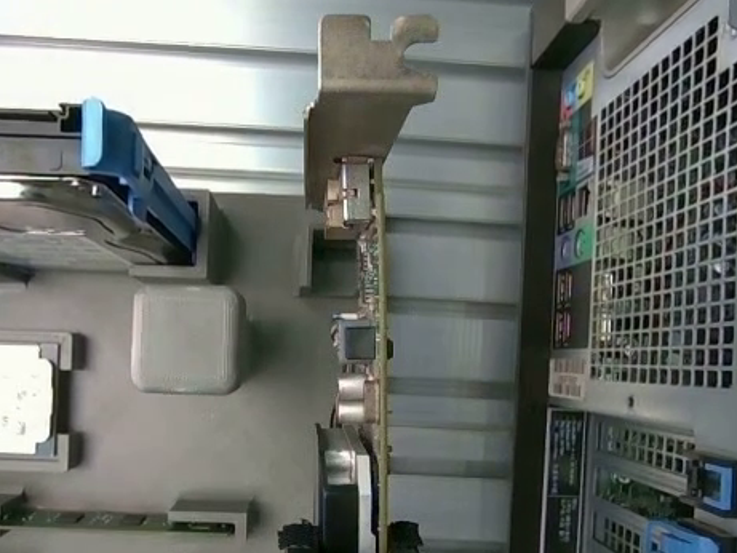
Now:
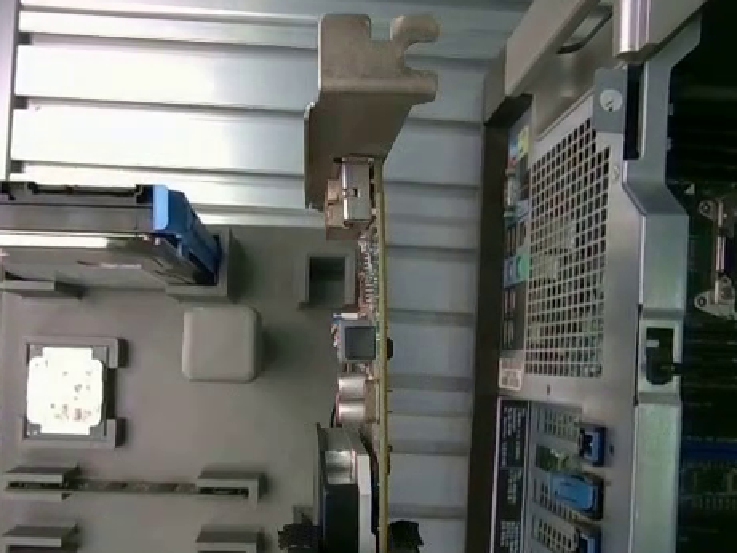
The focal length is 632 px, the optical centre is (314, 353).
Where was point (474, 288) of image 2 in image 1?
[516, 271]
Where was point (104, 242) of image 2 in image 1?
[17, 189]
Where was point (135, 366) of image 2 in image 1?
[94, 368]
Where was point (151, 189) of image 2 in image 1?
[80, 109]
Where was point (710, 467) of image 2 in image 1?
out of view
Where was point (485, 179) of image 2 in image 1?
[531, 136]
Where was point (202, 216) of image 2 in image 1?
[176, 179]
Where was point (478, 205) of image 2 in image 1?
[522, 168]
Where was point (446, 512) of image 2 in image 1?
[480, 547]
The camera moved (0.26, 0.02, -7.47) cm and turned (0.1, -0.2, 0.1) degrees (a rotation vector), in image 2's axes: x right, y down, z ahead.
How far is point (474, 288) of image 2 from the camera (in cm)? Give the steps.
Same point in image 1: (516, 271)
Lens distortion: small
Without the rotation = (516, 271) rotated by (-0.1, 0.2, -0.1) degrees = (518, 272)
Parallax in x = 518 − 474 = 44 px
Pixels from centre = 518 − 314 = 204 px
Depth = (focal length × move right − pixels from centre × move ahead) ÷ parallax = (632 × 0.26 − 204 × (-7.47)) ÷ 44 = (164.32 − (-1523.88)) ÷ 44 = 1688.2 ÷ 44 = 38.4 cm
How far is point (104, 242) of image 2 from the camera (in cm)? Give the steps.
Same point in image 1: (17, 189)
Lens distortion: small
Without the rotation = (17, 189) rotated by (-0.1, 0.2, -0.1) degrees = (20, 191)
Parallax in x = 20 − 104 = -84 px
Pixels from centre = 20 − 314 = -294 px
Depth = (focal length × move right − pixels from centre × move ahead) ÷ parallax = (632 × 0.26 − (-294) × (-7.47)) ÷ (-84) = (164.32 − 2196.18) ÷ (-84) = -2031.86 ÷ (-84) = 24.2 cm
